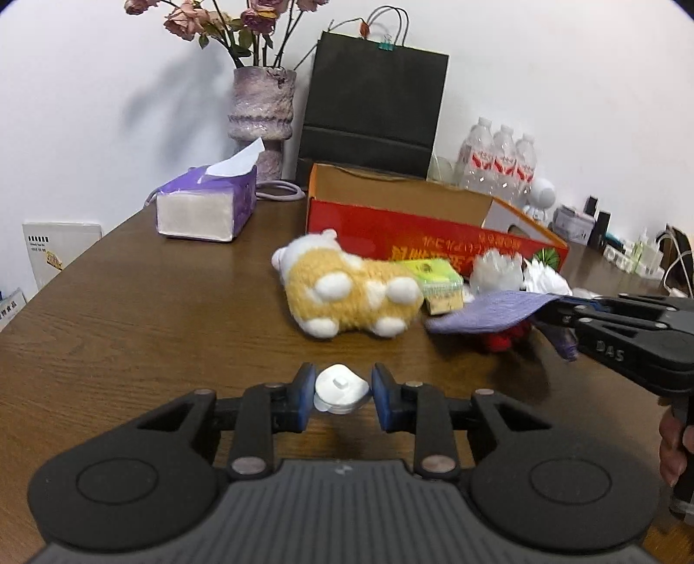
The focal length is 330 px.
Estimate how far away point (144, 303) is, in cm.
24.5
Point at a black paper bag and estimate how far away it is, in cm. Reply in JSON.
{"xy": [374, 100], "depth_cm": 54.3}
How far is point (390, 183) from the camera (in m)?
0.520
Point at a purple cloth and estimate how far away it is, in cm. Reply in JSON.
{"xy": [495, 312], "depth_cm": 22.4}
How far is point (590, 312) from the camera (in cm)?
17.9
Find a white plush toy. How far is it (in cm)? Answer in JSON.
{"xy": [336, 290], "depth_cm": 21.8}
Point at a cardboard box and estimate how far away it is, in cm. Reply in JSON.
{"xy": [386, 218], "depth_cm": 31.4}
